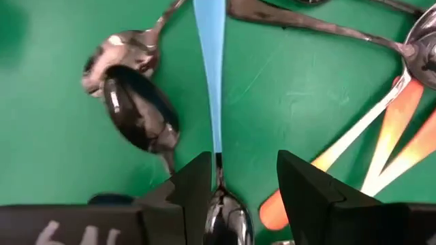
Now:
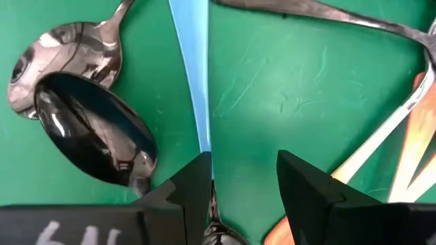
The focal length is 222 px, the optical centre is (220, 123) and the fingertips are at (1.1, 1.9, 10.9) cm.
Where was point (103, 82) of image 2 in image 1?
[146, 73]
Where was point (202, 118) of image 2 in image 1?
[215, 106]
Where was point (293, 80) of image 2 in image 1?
[290, 78]
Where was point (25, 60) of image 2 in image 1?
[96, 55]
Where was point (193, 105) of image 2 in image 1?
[210, 93]
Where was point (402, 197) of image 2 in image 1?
[374, 181]
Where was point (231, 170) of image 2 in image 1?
[237, 148]
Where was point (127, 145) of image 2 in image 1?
[158, 119]
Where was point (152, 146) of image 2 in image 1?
[176, 122]
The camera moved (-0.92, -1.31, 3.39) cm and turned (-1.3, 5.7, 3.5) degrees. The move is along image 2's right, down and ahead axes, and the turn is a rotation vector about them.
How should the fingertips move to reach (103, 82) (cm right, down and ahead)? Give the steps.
Match in image 1: (146, 73)
Lens distortion: small
With the camera's turn undone = (146, 73) rotated by (1.3, -5.7, -3.5) degrees = (117, 71)
Shift in x = 117 − 103 = 14 px
Pixels from centre = 117 − 220 = -103 px
Depth = (focal length × move right − pixels from centre × move ahead) / shift = (222 × (-0.92) − (-103) × 3.39) / 14 = (-204.24 − (-349.17)) / 14 = 144.93 / 14 = 10.4 cm
Right of the camera = (x − centre x) × depth / focal length = (103 − 220) × 10.4 / 222 = -5.5 cm
Down from the camera = (y − centre y) × depth / focal length = (82 − 123) × 10.4 / 222 = -1.9 cm
From the fingertips = (right, down, depth) − fingertips = (-5.5, -1.9, 10.4) − (1.1, 1.9, 10.9) = (-6.6, -3.8, -0.5) cm
Between the fingers? no
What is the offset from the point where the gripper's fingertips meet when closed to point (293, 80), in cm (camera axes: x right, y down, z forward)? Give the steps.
Match in image 1: (290, 78)
Lens distortion: small
With the camera's turn undone = (290, 78) rotated by (1.3, -5.7, -3.5) degrees = (264, 70)
Shift in x = 264 − 293 = -29 px
Pixels from centre = 264 − 220 = 44 px
Depth = (focal length × move right − pixels from centre × move ahead) / shift = (222 × (-0.92) − 44 × 3.39) / (-29) = (-204.24 − 149.16) / (-29) = -353.4 / (-29) = 12.2 cm
Right of the camera = (x − centre x) × depth / focal length = (293 − 220) × 12.2 / 222 = 4.0 cm
Down from the camera = (y − centre y) × depth / focal length = (80 − 123) × 12.2 / 222 = -2.4 cm
From the fingertips = (right, down, depth) − fingertips = (4.0, -2.4, 12.2) − (1.1, 1.9, 10.9) = (2.9, -4.3, 1.3) cm
Between the fingers? no
